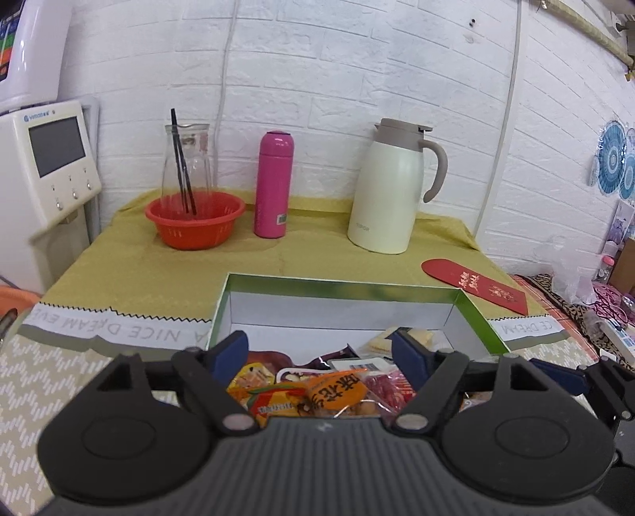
Input: At what distance from the camera does the spot at x=364, y=325 appear?
Output: 0.351 m
Input: At what distance from the camera does the spot at x=337, y=124 appear?
Output: 0.564 m
Input: At what distance from the camera does the spot at x=308, y=402 appear?
Output: 0.189 m
Input: At what distance from the camera does the spot at x=434, y=188 appear?
Output: 0.505 m
Input: At what distance from the camera does the spot at x=124, y=251 appear?
Output: 0.421 m
Input: At what distance from the camera does the spot at x=244, y=137 appear?
Output: 0.545 m
Input: Please compute the straight-line distance between the spot at x=483, y=80 and the spot at x=337, y=124.
Output: 0.395 m
Input: How far back from the lens is the spot at x=483, y=80?
Output: 0.544 m
